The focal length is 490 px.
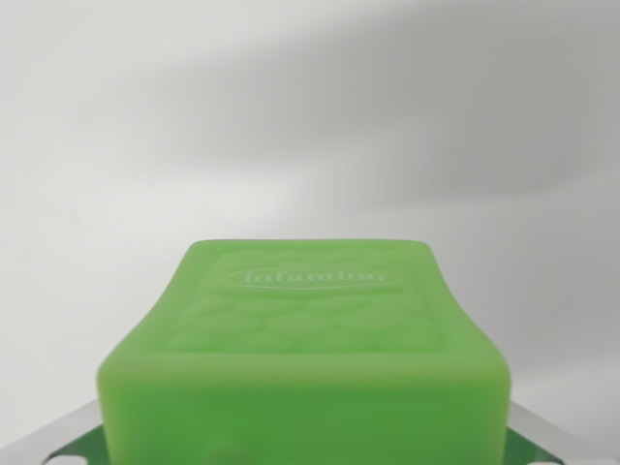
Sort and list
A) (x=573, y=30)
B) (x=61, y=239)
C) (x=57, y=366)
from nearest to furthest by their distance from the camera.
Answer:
(x=573, y=30)
(x=61, y=239)
(x=57, y=366)

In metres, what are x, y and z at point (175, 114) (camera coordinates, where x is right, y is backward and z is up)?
(-0.065, -0.225, 0.055)

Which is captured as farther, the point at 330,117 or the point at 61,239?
the point at 61,239

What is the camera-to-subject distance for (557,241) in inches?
9.43

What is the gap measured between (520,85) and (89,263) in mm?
222

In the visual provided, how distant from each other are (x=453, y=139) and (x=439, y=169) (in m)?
0.01

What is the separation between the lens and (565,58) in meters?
0.21

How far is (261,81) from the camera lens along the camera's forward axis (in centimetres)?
22.0

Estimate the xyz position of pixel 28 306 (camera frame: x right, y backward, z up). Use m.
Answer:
(-0.150, -0.255, -0.037)

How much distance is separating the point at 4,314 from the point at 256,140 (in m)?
0.16

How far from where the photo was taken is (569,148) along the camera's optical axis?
22.6cm

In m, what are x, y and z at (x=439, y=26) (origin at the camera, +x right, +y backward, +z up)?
(0.052, -0.212, 0.089)

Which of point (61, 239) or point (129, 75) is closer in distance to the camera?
point (129, 75)

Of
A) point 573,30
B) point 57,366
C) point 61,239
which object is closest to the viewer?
point 573,30

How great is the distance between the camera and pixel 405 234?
240 millimetres

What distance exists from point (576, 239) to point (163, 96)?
0.677 ft

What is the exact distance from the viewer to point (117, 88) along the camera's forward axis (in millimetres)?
222

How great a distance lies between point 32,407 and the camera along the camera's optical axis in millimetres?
274

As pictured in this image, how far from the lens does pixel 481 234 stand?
239 mm

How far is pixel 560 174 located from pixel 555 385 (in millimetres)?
114

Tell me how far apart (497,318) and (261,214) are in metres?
0.13

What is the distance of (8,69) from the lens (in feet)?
0.72

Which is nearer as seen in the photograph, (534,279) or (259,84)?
(259,84)
